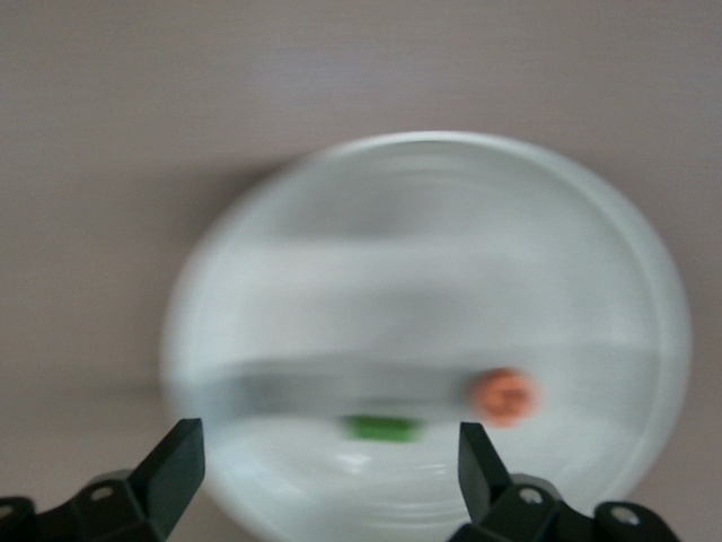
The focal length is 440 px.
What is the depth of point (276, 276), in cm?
18.0
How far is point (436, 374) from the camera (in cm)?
19.4
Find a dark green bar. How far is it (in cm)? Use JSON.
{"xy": [380, 427], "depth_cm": 19.6}
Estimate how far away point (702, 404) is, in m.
0.201
